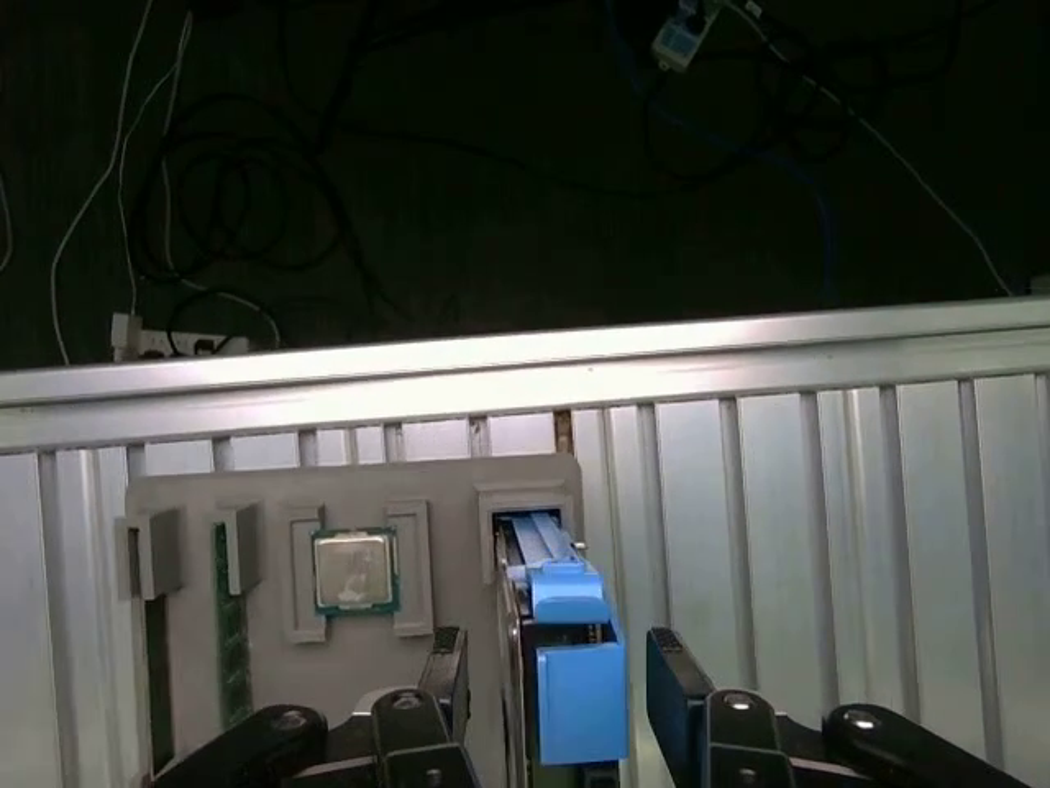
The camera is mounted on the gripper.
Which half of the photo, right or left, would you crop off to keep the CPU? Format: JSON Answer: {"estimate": "right"}
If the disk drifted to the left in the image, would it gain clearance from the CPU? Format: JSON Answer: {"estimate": "no"}
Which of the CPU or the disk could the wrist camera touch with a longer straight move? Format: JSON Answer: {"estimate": "the CPU"}
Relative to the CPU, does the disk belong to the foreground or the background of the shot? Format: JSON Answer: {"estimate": "the foreground"}
